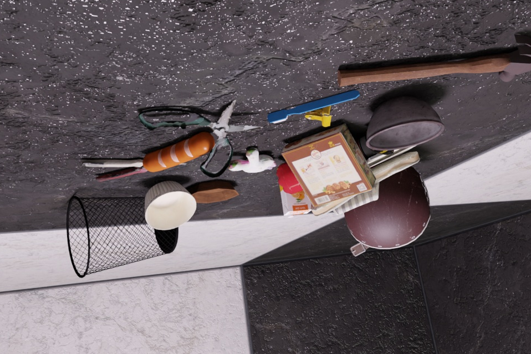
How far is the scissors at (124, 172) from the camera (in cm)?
100.9
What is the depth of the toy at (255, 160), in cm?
109.3
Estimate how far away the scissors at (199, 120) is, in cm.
86.8
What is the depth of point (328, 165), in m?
1.076
